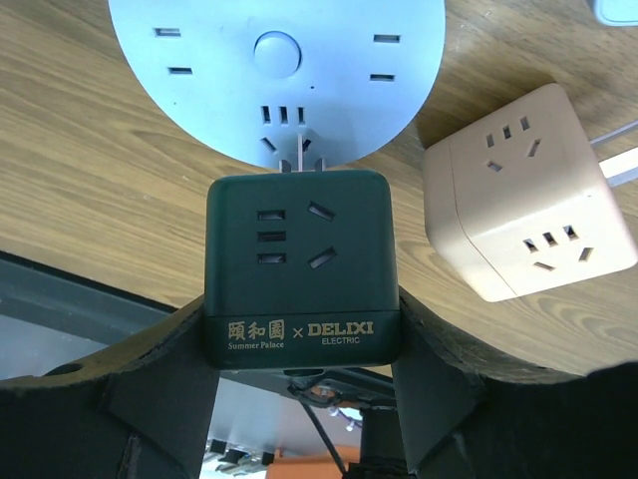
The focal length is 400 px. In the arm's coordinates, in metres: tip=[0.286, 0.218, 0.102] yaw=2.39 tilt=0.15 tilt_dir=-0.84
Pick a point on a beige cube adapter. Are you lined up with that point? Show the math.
Beige cube adapter: pixel (523, 217)
Where the gripper would land: (331, 174)
Error right in the image: about 0.070 m
Error up in the image: about 0.032 m (measured in the arm's xy plane; from this camera angle, the point appears below the landing spot)
Image right, in the arm's axes = (cos(yaw), sin(yaw)) = (cos(2.39), sin(2.39)) = (-0.731, 0.683)
Image up, in the arm's axes = (-sin(yaw), cos(yaw)) = (-0.683, -0.731)
Move = error right * image right + error up * image up = 0.070 * (-0.731, 0.683) + 0.032 * (-0.683, -0.731) = (-0.073, 0.024) m
Goal = tip + move = (0.286, 0.218) + (-0.073, 0.024) = (0.213, 0.242) m
Distance to move = sqrt((-0.073)^2 + 0.024^2) = 0.077 m
Lined up (within 0.02 m)? 0.077 >= 0.02, so no
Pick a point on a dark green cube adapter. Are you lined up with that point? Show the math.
Dark green cube adapter: pixel (302, 288)
Where the gripper would land: (331, 174)
Error right in the image: about 0.004 m
Error up in the image: about 0.032 m (measured in the arm's xy plane; from this camera angle, the point appears below the landing spot)
Image right, in the arm's axes = (cos(yaw), sin(yaw)) = (cos(2.39), sin(2.39)) = (-0.731, 0.683)
Image up, in the arm's axes = (-sin(yaw), cos(yaw)) = (-0.683, -0.731)
Move = error right * image right + error up * image up = 0.004 * (-0.731, 0.683) + 0.032 * (-0.683, -0.731) = (-0.025, -0.021) m
Goal = tip + move = (0.286, 0.218) + (-0.025, -0.021) = (0.261, 0.197) m
Distance to move = sqrt((-0.025)^2 + (-0.021)^2) = 0.033 m
Lined up (within 0.02 m)? 0.033 >= 0.02, so no
